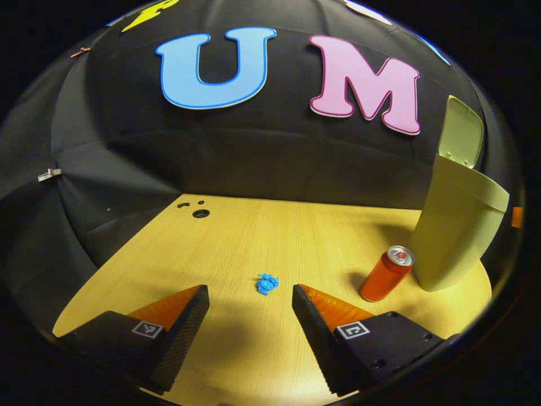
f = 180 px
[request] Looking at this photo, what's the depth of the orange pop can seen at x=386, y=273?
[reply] It's about 222 millimeters away.
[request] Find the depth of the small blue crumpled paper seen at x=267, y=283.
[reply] Depth: 284 millimeters.
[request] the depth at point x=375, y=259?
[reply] Estimated at 370 millimeters.
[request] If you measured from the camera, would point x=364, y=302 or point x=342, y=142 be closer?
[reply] It looks like point x=364, y=302 is nearer.
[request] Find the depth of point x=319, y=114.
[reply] Close to 410 millimeters.
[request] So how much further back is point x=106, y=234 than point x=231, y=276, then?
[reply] 155 millimeters more distance.
